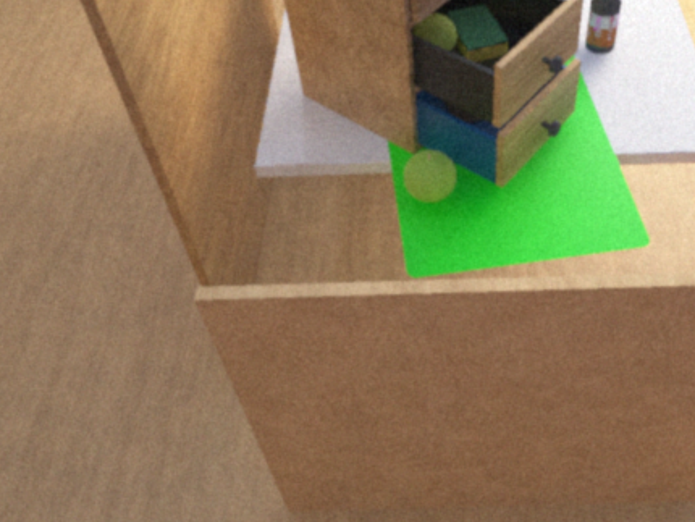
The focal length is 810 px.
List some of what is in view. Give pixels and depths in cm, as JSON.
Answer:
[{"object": "sponge", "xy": [477, 33], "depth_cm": 124.3}, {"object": "bottle", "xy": [603, 16], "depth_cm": 136.9}]

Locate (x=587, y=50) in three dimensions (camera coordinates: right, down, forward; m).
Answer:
(0.445, -0.390, 1.443)

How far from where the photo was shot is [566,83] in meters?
1.24

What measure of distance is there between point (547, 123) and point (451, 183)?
183 millimetres

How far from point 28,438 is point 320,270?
709mm

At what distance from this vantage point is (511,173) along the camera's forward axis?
1.25 meters

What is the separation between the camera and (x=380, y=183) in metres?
2.13

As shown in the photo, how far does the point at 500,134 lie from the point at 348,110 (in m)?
0.32

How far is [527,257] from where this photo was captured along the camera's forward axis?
1.17 meters

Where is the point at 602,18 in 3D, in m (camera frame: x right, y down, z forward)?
(0.451, -0.431, 1.373)

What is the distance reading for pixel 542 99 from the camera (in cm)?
120.0

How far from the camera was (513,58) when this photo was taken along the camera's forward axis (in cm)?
107.6

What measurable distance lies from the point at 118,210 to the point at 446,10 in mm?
1169

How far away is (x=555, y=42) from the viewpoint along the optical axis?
115.5 cm

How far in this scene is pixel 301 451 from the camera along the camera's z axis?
1.42m
